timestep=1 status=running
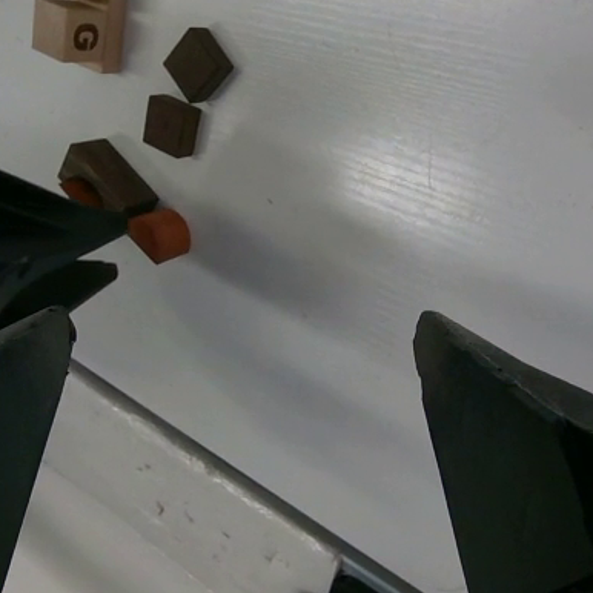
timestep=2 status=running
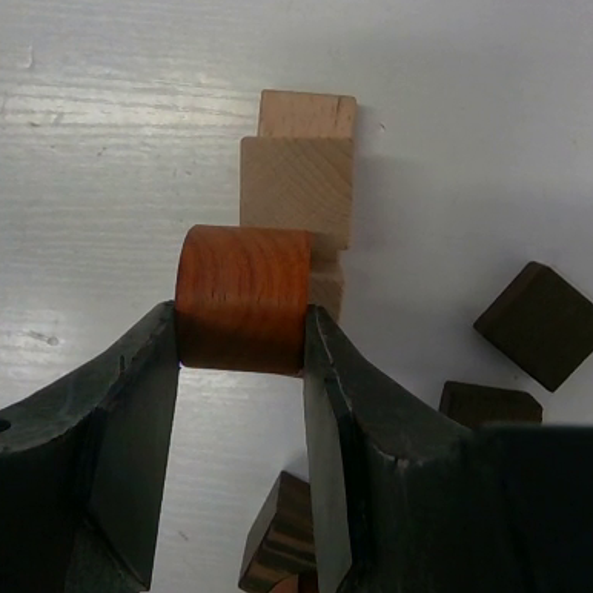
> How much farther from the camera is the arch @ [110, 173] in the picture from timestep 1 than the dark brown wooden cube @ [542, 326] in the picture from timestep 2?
7.5 inches
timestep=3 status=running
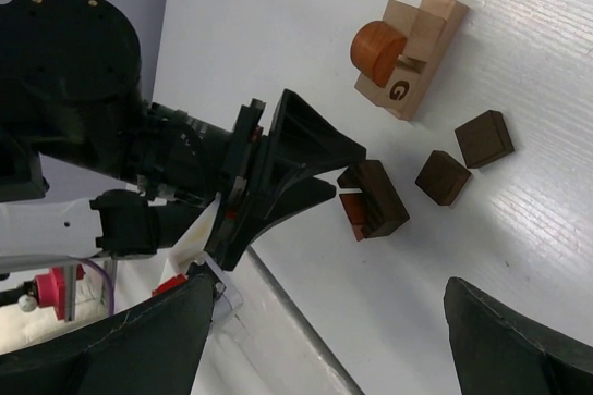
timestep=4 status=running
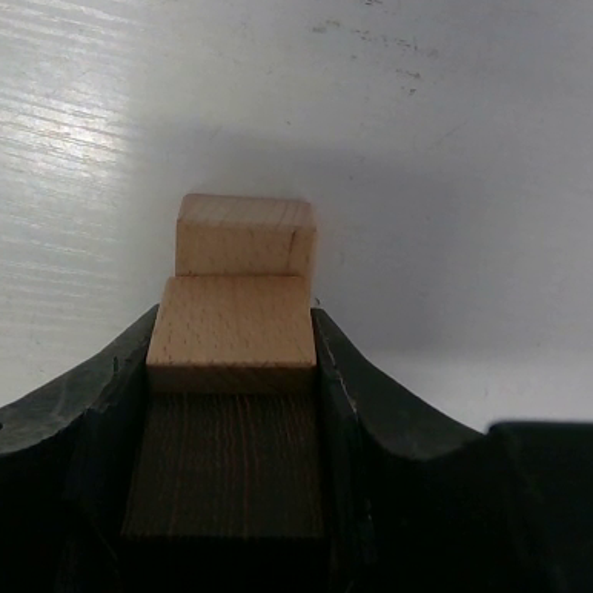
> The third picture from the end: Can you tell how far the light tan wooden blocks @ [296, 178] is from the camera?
6.3 inches
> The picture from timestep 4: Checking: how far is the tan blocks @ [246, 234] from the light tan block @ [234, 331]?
0.9 inches
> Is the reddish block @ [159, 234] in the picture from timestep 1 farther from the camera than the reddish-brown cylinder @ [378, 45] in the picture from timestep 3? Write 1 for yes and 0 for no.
1
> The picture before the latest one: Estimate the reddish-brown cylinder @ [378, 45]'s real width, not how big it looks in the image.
1.4 inches
